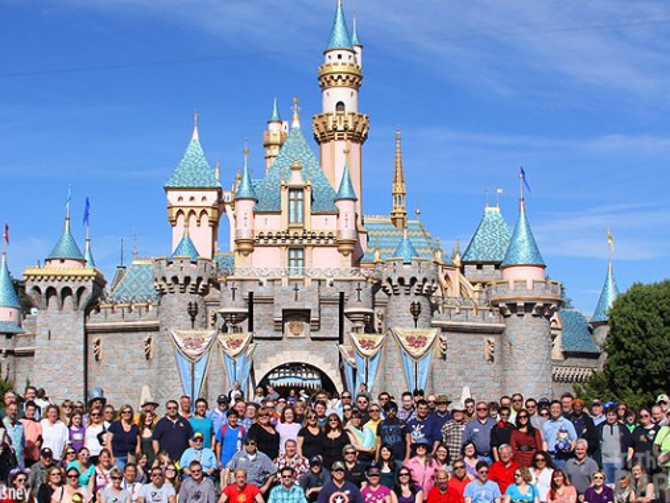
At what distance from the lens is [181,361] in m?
38.2

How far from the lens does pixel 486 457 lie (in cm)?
1722

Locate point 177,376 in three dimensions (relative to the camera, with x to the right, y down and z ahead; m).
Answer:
(-4.91, 3.90, 39.29)

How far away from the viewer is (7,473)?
15439mm

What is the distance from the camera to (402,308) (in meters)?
40.4

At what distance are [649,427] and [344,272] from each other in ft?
80.1

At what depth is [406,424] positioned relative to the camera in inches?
697

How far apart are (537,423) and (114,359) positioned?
26.7m

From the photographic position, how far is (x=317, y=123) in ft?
159

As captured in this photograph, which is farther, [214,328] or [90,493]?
[214,328]

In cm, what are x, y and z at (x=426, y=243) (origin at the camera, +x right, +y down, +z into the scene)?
(374, -32, 5165)

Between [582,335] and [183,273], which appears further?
[582,335]

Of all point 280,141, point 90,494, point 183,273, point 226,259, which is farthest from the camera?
point 280,141

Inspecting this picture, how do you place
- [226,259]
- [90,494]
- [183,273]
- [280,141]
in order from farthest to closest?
[280,141] → [226,259] → [183,273] → [90,494]

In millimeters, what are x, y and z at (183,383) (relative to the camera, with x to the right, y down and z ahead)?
(-4548, 3972, 37980)

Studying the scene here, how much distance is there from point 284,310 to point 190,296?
3.12 m

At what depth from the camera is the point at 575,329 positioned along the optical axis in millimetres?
55313

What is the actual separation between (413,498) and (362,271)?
2678cm

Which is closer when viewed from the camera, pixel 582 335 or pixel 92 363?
pixel 92 363

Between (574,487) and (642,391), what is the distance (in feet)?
103

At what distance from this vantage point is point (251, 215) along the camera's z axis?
4311 centimetres

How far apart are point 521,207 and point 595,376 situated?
29.7 ft

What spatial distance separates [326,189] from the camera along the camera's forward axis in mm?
43940
